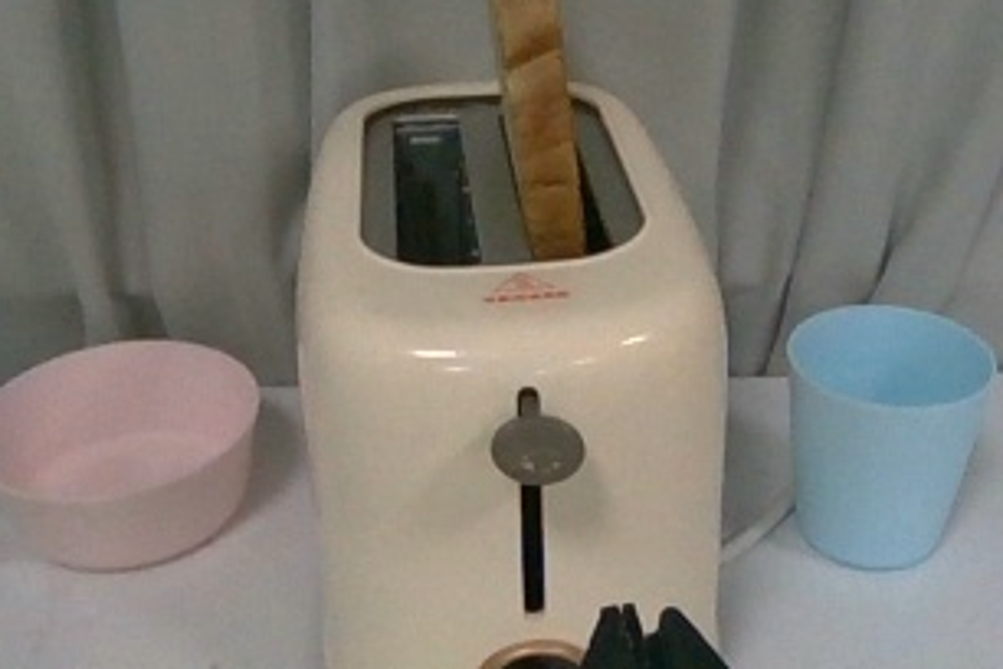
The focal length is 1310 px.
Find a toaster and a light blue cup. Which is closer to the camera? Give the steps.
Toaster: pixel (516, 408), depth ≈ 35.1 cm
Light blue cup: pixel (863, 424), depth ≈ 46.7 cm
Depths: 35.1 < 46.7
Closer to the camera: toaster
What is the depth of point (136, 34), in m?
0.50
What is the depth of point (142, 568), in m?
0.52
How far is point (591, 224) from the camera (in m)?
0.44
